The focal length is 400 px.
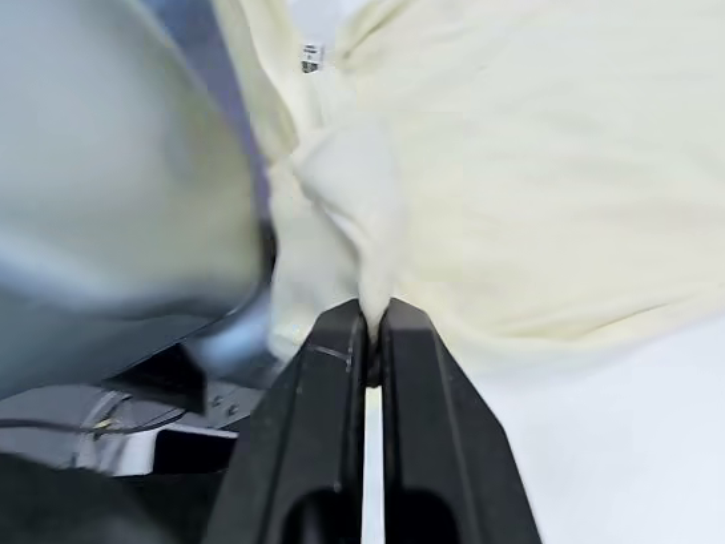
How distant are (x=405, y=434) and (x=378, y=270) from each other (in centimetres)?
4.1

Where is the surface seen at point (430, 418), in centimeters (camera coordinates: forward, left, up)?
(6.1, -1.0, -2.2)

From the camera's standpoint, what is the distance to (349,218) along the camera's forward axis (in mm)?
102

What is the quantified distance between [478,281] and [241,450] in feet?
0.506

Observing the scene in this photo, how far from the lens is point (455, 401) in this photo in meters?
0.063

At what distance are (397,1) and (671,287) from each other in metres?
0.270

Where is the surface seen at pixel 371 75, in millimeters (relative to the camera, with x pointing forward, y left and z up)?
(286, -7, 137)

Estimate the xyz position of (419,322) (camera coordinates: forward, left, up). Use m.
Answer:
(0.079, -0.011, -0.010)

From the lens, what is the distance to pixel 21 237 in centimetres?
9.9

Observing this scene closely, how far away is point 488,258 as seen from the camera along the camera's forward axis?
0.635ft

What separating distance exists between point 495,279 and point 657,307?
0.065 metres

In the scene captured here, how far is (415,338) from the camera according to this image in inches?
2.93

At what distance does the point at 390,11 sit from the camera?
304 mm

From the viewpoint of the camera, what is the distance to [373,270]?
9.2 cm

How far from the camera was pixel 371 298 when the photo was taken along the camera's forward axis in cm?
8.8

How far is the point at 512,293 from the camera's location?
184 millimetres
